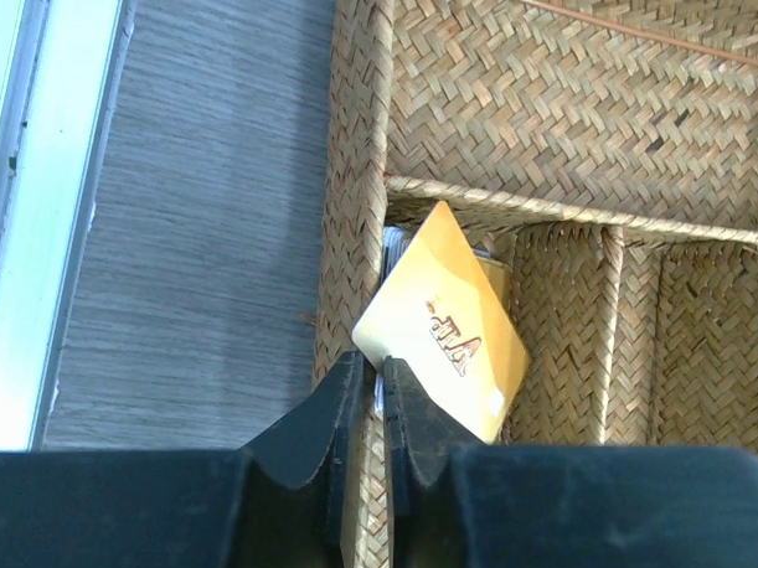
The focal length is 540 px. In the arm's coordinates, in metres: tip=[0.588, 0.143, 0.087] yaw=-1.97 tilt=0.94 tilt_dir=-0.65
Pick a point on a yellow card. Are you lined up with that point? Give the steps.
Yellow card: pixel (436, 323)
Where the gripper would land if lowered straight down: (320, 350)
Error right in the image ≈ 0.024 m
Error up in the image ≈ 0.011 m
Image right, in the arm's axes = (cos(yaw), sin(yaw)) = (cos(-1.97), sin(-1.97)) = (-0.389, -0.921)
Image up, in the arm's axes = (-sin(yaw), cos(yaw)) = (0.921, -0.389)
Move = error right × image right + error up × image up = 0.024 × (-0.389, -0.921) + 0.011 × (0.921, -0.389) = (0.001, -0.026) m
Target = tip + move = (0.588, 0.143) + (0.001, -0.026) = (0.589, 0.117) m
Length of the move = √(0.001² + (-0.026)²) = 0.026 m
Lined up (within 0.02 m)? 0.026 ≥ 0.02, so no
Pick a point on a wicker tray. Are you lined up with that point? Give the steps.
Wicker tray: pixel (691, 127)
Where the gripper would land if lowered straight down: (320, 350)
Error right in the image ≈ 0.188 m
Error up in the image ≈ 0.108 m
Image right, in the arm's axes = (cos(yaw), sin(yaw)) = (cos(-1.97), sin(-1.97)) = (-0.389, -0.921)
Image up, in the arm's axes = (-sin(yaw), cos(yaw)) = (0.921, -0.389)
Move = error right × image right + error up × image up = 0.188 × (-0.389, -0.921) + 0.108 × (0.921, -0.389) = (0.026, -0.215) m
Target = tip + move = (0.588, 0.143) + (0.026, -0.215) = (0.614, -0.072) m
Length of the move = √(0.026² + (-0.215)²) = 0.217 m
Lined up (within 0.02 m)? 0.217 ≥ 0.02, so no
